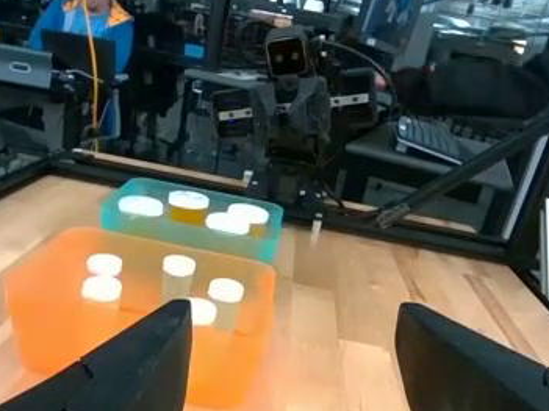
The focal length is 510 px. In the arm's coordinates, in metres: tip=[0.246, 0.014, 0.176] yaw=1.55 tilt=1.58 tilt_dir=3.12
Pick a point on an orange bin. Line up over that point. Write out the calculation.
Orange bin: at (64, 325)
Spot straight below the gripper: below the image
Offset right in the image ≈ -0.112 m
Offset up in the image ≈ 0.212 m
Image right, in the arm's axes = (cos(yaw), sin(yaw)) = (cos(1.55), sin(1.55)) = (0.021, 1.000)
Image up, in the arm's axes = (-sin(yaw), cos(yaw)) = (-1.000, 0.021)
Move = offset right × image right + offset up × image up = -0.112 × (0.021, 1.000) + 0.212 × (-1.000, 0.021) = (-0.214, -0.108) m
Goal = tip + move = (0.246, 0.014) + (-0.214, -0.108) = (0.032, -0.094) m
Length of the move = √((-0.214)² + (-0.108)²) = 0.240 m
Already lined up (within 0.02 m)? 0.240 ≥ 0.02, so no
